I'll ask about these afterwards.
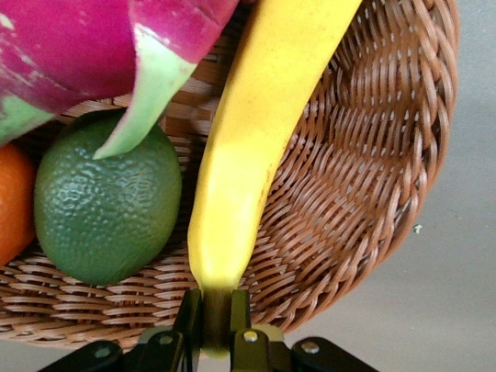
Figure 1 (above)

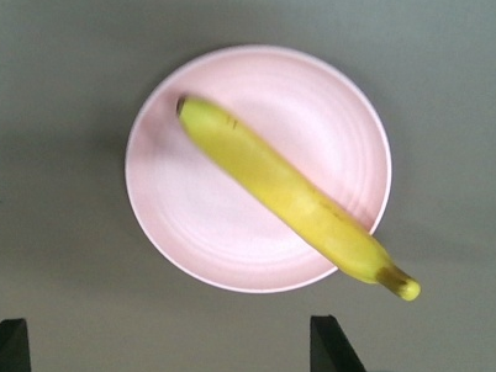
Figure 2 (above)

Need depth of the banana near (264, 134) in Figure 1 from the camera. Around 5.5 in.
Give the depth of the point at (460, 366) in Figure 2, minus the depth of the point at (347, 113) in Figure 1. 10.8 in.
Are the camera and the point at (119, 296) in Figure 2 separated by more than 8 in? Yep.
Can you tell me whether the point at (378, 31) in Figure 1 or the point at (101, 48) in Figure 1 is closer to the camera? The point at (101, 48) in Figure 1.
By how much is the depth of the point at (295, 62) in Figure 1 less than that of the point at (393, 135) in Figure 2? 9.6 in.
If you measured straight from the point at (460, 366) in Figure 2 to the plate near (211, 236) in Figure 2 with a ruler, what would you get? Around 9.9 in.
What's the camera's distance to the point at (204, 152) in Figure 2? Around 14.4 in.
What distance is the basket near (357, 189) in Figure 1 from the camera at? Around 6.5 in.
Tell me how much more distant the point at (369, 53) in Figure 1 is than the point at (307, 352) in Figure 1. Around 1.9 in.
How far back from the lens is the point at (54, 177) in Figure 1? Around 5.4 in.
